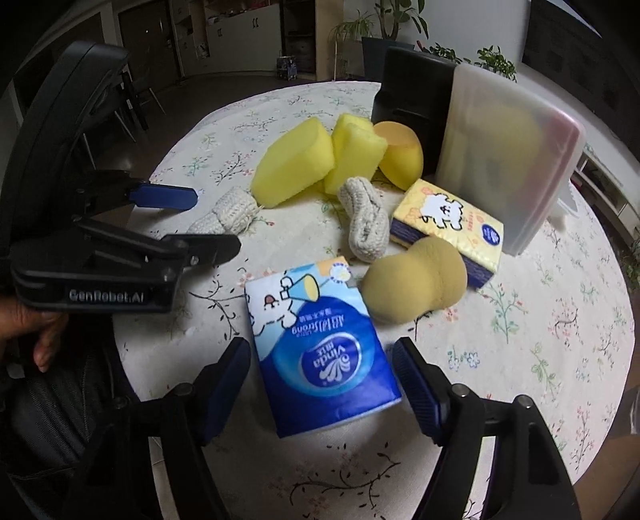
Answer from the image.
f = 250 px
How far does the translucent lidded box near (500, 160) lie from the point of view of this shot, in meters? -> 0.116
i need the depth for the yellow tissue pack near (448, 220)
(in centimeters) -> 13.4
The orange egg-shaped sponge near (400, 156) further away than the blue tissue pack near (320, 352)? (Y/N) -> Y
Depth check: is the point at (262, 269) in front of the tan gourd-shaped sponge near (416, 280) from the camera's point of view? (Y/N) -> N
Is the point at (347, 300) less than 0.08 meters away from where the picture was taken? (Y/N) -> N
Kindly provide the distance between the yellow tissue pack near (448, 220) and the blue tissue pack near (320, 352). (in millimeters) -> 110
